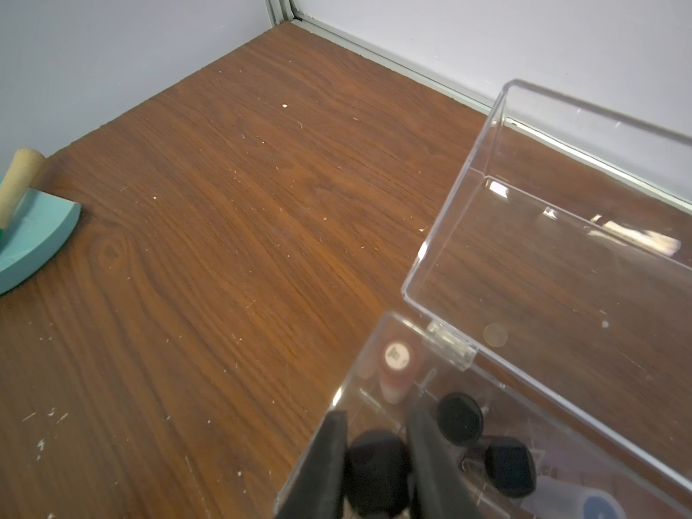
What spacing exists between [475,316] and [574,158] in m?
0.23

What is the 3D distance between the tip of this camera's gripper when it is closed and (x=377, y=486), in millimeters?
20

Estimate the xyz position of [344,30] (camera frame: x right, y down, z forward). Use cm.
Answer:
(-0.2, -33.9, 46.1)

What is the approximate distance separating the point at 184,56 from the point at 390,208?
39.5 cm

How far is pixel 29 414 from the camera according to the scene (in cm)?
22.6

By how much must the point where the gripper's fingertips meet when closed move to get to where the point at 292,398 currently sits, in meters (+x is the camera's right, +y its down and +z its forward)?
(-0.045, 0.045, 0.121)

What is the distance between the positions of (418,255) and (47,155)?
480 mm

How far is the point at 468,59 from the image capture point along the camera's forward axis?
0.35 m

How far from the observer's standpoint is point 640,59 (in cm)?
23.9

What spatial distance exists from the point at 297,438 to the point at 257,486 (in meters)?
0.03

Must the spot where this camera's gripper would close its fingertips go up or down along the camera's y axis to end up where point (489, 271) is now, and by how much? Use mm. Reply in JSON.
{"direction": "up", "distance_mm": 41}

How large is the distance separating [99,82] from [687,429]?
0.67 meters

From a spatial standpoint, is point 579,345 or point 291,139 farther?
point 291,139

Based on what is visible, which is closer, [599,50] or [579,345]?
[579,345]

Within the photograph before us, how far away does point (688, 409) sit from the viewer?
18.6cm

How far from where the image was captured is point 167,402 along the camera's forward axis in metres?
0.22

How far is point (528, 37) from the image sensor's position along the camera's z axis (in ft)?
0.95

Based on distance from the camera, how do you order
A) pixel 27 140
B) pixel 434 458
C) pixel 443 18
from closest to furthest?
pixel 434 458, pixel 443 18, pixel 27 140

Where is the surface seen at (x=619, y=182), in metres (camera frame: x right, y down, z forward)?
(0.287, -0.076, 0.287)

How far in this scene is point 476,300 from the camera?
0.785ft

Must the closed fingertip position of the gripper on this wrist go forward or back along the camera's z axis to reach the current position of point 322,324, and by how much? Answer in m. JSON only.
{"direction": "forward", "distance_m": 0.147}

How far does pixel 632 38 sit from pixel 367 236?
0.917 feet

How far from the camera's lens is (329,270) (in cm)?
26.6

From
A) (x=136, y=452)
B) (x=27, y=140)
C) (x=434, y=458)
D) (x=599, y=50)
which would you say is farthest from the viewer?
(x=27, y=140)

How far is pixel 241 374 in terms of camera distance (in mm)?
227

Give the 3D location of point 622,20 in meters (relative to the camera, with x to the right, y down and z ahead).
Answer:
(0.237, -0.192, 0.233)

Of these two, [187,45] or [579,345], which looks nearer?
[579,345]
